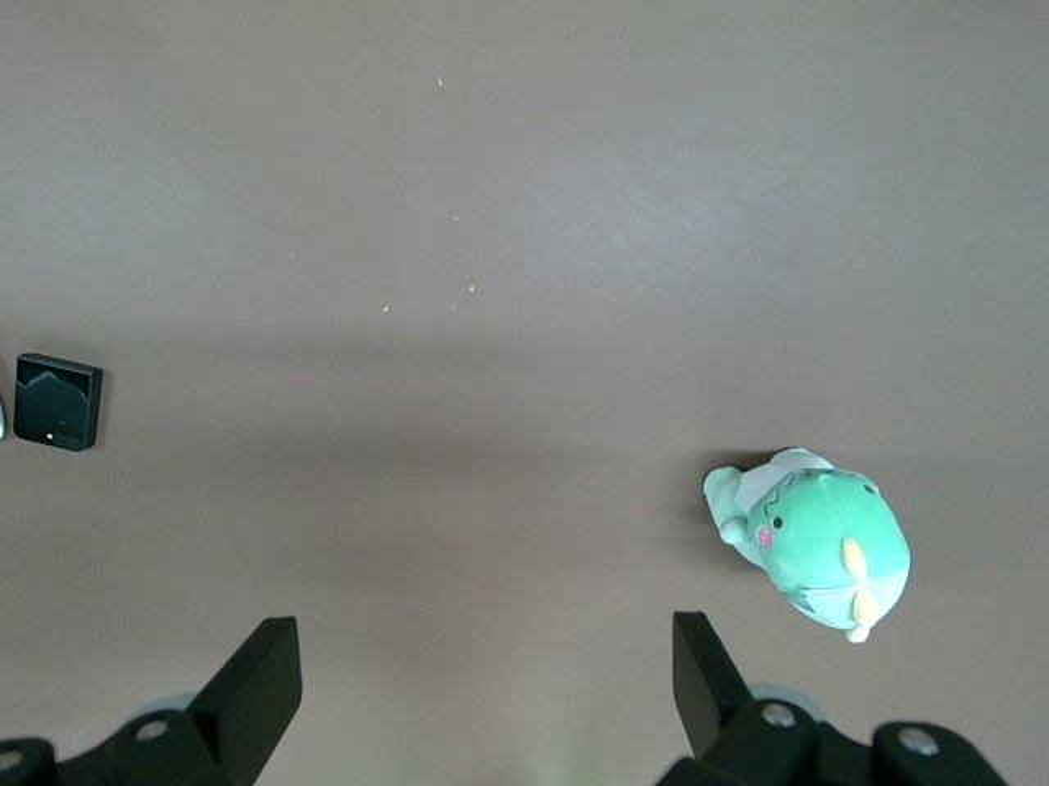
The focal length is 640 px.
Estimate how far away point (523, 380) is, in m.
0.593
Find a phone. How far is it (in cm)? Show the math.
Location: (61, 400)
Edges: (51, 445), (61, 360)
Size in pixels = √((61 - 51)² + (445 - 360)²) = 86 px
Physical size ≈ 8.5 cm
Depth = focal length · physical size / size in pixels = 640 · 8.5 / 86 = 63.3 cm
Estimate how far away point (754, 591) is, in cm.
62.5
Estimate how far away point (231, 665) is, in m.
0.127
